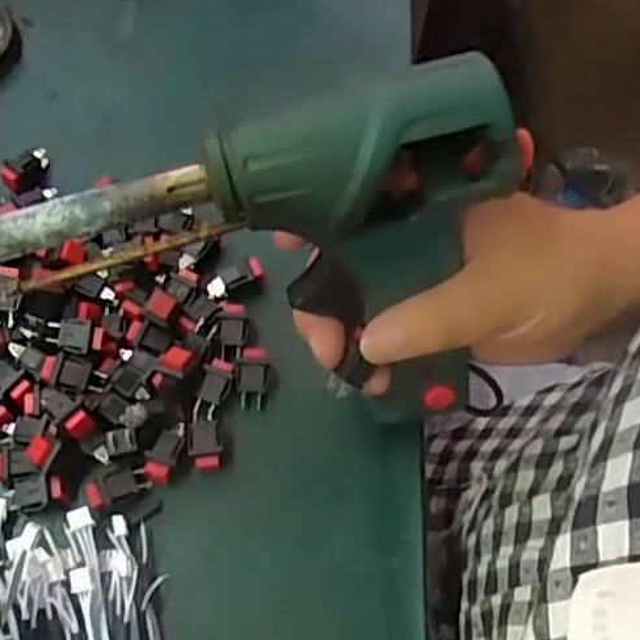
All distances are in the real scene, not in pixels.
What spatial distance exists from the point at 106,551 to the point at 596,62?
0.818 metres

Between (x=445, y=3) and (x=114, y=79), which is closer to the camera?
(x=114, y=79)

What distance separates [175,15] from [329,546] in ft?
0.952

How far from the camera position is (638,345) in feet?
0.787

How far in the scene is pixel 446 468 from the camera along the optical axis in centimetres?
40.6

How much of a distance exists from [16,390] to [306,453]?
0.124m

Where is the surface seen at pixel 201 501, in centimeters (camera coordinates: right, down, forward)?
(-4.8, 7.4, 29.9)

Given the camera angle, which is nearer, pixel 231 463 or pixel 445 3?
pixel 231 463

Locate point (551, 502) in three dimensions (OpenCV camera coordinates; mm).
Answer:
(89, 71, 295)

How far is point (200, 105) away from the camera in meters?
0.415

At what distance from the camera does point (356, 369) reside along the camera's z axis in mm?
268

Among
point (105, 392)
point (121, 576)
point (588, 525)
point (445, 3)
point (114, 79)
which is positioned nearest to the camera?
point (588, 525)

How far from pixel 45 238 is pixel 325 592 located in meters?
0.169

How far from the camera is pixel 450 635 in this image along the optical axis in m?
0.332

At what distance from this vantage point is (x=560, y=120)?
960mm

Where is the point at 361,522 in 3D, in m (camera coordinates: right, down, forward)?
(0.016, 0.081, 0.297)

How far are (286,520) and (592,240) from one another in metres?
0.153

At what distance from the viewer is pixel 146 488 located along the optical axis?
297 mm

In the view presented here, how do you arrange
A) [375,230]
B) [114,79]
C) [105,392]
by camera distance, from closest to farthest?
[375,230], [105,392], [114,79]

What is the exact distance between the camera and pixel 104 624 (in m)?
0.261

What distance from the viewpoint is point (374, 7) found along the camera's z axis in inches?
17.06

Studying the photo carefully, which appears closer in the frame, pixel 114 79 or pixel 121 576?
pixel 121 576

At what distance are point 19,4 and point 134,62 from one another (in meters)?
0.079
